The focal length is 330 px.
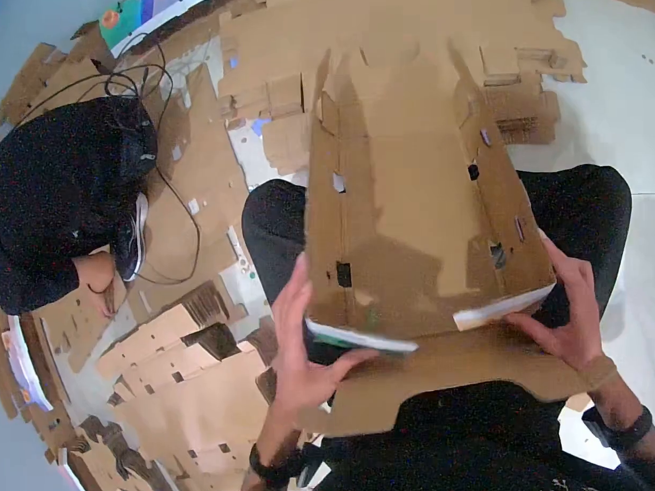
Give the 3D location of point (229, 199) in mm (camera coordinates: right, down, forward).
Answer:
(-257, -121, 826)

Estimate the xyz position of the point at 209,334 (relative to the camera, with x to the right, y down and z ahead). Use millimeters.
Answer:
(-313, 216, 790)

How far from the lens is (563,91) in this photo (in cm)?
56.6

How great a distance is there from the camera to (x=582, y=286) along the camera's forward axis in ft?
0.88

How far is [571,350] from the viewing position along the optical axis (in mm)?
266

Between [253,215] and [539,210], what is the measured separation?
0.47 m

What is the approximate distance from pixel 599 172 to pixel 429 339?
1.349 ft

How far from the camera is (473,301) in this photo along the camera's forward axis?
43.8 cm

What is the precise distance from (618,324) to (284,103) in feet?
3.38

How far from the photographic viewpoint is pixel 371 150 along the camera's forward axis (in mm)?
604

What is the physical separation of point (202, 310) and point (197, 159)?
0.40 m

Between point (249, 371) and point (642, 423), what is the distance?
789mm

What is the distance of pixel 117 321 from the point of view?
98.0 centimetres

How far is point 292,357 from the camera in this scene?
330 mm

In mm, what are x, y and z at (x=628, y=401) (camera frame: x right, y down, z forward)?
(348, 181, 231)

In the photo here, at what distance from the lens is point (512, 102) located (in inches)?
22.54

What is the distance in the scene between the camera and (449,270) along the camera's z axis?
1.547 ft
